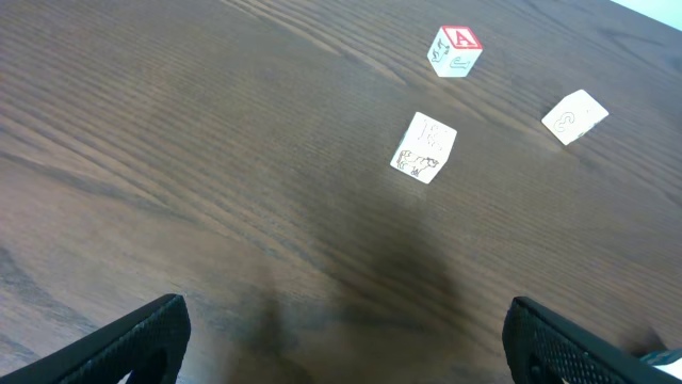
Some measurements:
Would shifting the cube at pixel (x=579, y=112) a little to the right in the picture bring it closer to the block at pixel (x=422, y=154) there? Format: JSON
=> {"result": "no"}
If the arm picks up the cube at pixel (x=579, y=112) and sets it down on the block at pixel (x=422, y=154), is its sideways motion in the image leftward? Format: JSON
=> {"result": "yes"}
